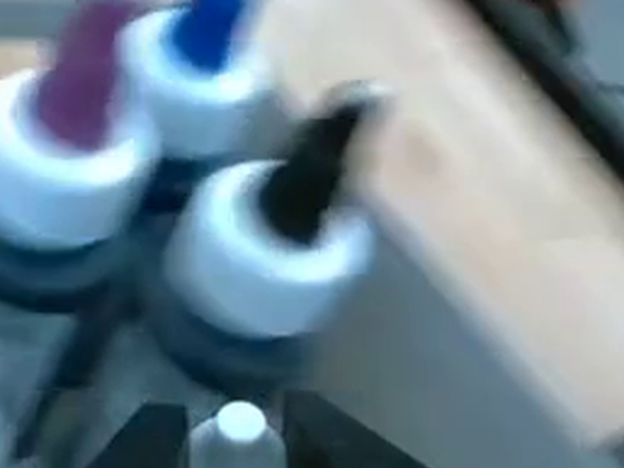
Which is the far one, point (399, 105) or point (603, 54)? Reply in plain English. My answer is point (603, 54).
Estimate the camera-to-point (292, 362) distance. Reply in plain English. Estimated at 14.2 cm.
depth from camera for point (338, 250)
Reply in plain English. 13.5 cm.
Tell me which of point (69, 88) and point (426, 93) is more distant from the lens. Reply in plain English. The more distant is point (426, 93).
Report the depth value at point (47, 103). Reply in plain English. Close to 11.6 cm.
